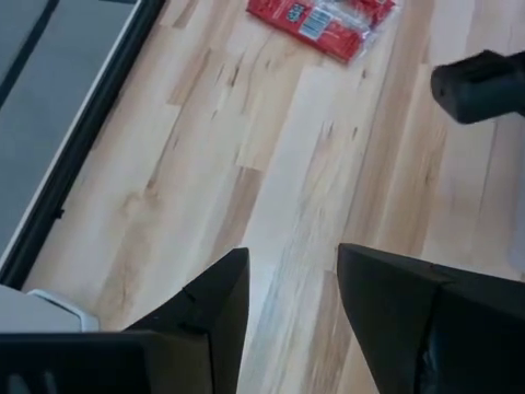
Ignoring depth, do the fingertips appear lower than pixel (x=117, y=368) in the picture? No.
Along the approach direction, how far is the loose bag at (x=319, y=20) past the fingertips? Roughly 399 mm.
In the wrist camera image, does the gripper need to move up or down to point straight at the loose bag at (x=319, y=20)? Up.
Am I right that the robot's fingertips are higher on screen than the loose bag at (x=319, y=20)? No.
